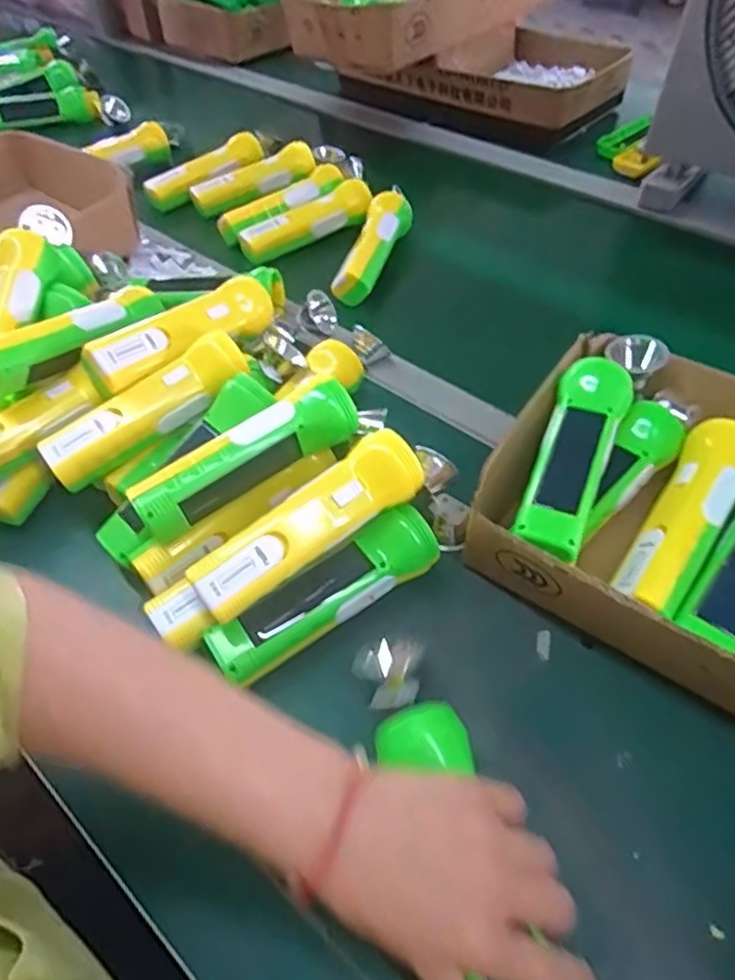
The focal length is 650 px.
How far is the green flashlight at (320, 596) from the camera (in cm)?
43.1
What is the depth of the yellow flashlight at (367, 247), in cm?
71.7
